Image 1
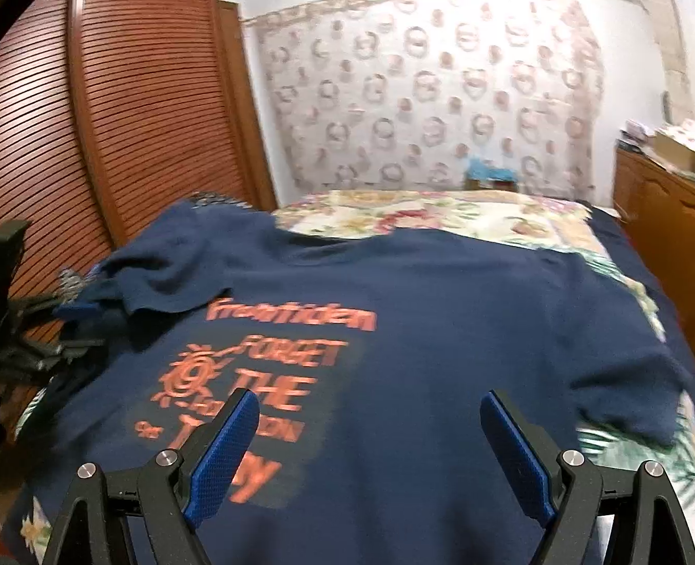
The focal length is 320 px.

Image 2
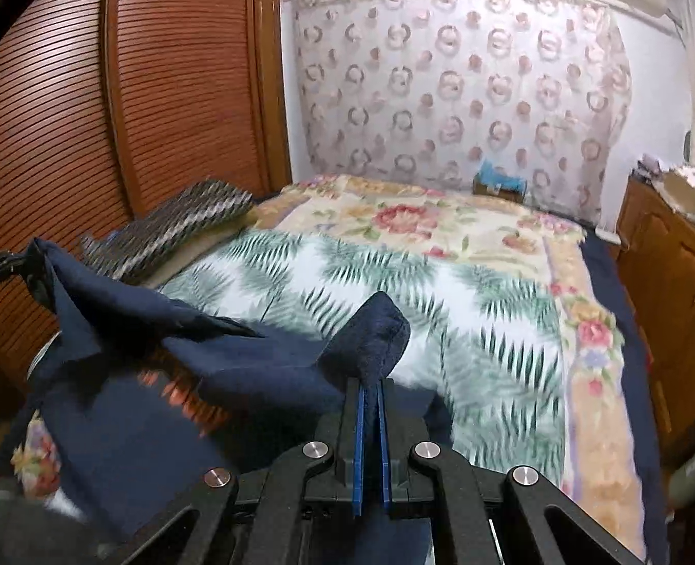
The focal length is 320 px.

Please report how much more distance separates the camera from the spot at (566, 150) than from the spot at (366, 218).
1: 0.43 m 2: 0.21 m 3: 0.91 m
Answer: 1: 0.43 m
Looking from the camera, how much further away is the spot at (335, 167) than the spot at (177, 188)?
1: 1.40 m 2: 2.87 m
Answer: 1: 1.40 m
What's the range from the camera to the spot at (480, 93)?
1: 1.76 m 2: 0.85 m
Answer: 1: 1.76 m
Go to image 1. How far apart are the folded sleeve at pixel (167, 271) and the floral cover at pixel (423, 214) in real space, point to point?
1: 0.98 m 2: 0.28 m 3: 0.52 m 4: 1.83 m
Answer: 1: 0.98 m
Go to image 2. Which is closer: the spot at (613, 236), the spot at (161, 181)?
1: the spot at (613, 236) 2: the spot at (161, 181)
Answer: 2: the spot at (161, 181)
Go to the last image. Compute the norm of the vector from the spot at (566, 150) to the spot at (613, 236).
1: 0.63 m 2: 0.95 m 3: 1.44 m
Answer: 1: 0.63 m
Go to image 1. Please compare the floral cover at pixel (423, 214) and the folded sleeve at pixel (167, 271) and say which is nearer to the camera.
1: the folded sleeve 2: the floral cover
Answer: 1: the folded sleeve
